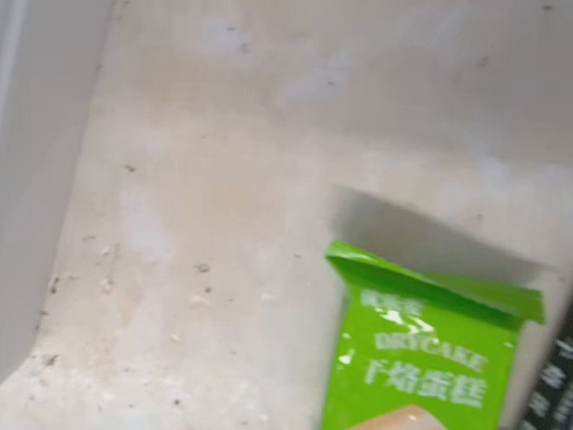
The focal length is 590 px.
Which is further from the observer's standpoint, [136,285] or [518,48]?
[136,285]

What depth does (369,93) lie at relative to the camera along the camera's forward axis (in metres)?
0.160

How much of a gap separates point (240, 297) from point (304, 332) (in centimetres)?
2.0

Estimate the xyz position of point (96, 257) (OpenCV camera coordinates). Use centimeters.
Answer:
(-5.9, 1.2, 17.6)

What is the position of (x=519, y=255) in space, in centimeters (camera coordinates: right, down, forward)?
(5.9, 0.9, 16.9)

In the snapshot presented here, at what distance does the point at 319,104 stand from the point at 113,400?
108 millimetres

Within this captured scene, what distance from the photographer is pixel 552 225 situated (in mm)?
166

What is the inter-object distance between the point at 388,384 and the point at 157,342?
68mm

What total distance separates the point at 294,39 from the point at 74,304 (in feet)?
0.332

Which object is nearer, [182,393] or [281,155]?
[281,155]

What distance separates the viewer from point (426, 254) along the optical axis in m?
0.170

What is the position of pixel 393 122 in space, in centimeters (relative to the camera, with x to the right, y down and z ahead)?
(2.7, -2.3, 16.2)

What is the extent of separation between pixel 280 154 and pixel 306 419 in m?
0.074

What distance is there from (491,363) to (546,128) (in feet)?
0.185

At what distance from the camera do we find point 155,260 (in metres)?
0.175

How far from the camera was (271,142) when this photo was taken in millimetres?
164

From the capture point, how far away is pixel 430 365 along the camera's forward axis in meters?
0.162

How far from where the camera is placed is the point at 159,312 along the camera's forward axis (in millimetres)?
179

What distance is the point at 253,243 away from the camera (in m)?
0.172

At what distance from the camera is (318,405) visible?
0.183 meters

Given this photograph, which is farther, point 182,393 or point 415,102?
point 182,393
